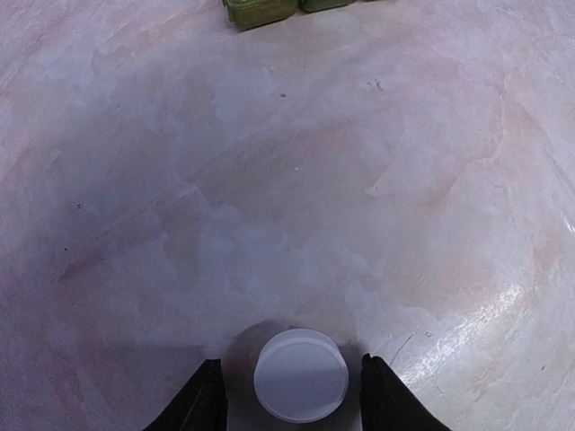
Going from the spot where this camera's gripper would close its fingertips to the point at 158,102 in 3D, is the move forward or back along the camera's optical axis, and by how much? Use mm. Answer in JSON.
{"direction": "forward", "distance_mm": 19}

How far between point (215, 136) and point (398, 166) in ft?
0.217

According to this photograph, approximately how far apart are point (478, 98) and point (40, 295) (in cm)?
20.2

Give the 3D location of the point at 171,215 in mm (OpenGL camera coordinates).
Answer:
(-41, 0, -106)

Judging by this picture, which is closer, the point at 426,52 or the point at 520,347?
the point at 520,347

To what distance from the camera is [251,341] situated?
99mm

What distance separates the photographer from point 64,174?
10.9 centimetres

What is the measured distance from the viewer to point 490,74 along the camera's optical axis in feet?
0.373

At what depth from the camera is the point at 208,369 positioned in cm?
8.3

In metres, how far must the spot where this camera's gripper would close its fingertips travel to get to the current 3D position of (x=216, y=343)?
0.027

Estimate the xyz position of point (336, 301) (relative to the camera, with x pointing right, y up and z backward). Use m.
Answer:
(0.016, -0.028, -0.100)

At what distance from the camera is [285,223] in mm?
105

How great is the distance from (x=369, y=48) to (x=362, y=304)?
0.327ft

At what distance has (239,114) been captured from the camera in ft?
0.365

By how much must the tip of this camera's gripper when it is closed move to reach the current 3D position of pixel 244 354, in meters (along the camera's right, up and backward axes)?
(-0.016, 0.005, -0.004)

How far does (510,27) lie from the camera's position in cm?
11.9

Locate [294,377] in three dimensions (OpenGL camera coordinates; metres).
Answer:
(0.002, -0.047, -0.085)

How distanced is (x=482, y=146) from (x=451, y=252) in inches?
1.79

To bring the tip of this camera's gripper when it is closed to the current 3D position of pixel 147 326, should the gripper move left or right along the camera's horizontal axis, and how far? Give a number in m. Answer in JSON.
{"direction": "left", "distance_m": 0.051}

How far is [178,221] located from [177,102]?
0.047m

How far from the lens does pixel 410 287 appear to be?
0.329ft

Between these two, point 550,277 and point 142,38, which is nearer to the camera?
point 550,277

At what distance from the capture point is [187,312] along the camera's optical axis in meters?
0.100

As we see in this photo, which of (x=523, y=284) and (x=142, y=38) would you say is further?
(x=142, y=38)

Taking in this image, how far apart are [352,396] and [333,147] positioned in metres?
0.087
